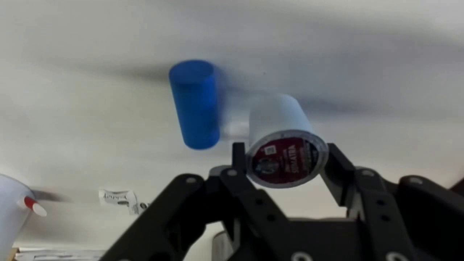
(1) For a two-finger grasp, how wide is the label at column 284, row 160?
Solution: About 3.9 centimeters across.
